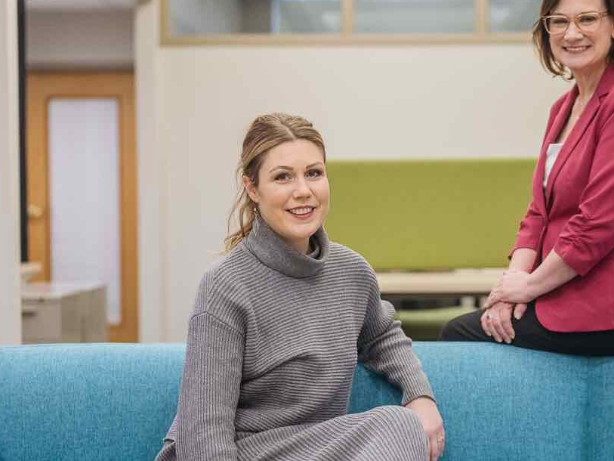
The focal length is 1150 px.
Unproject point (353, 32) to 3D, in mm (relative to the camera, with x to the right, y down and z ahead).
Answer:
(238, -1003, 5825)

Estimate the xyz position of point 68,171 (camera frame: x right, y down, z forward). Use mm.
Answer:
(-1577, -387, 7807)

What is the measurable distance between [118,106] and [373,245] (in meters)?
3.47

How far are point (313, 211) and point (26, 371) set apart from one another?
0.75 meters

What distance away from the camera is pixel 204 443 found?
1927 mm

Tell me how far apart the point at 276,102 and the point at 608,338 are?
3.70m

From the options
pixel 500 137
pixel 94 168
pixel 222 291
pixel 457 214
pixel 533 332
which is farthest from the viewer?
pixel 94 168

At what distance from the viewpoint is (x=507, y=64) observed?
18.7 ft

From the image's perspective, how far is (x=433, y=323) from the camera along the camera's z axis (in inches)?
178

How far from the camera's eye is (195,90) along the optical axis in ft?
19.2

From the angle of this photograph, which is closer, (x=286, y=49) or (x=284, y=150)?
(x=284, y=150)

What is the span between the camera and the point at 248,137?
2108 mm

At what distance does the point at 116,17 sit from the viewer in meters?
7.64

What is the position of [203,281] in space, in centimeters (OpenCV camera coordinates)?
(-18, 9, 203)

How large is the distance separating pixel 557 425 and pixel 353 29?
379 cm

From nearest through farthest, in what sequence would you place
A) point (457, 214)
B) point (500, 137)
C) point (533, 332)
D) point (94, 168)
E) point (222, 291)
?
point (222, 291)
point (533, 332)
point (457, 214)
point (500, 137)
point (94, 168)

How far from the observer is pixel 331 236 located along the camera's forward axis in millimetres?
4753

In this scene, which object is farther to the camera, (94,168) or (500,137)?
(94,168)

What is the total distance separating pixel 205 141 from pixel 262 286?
3.90 m

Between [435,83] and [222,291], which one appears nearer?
[222,291]

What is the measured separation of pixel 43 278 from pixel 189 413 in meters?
6.12

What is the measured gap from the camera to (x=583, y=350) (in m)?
2.35

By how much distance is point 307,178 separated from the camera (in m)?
2.07
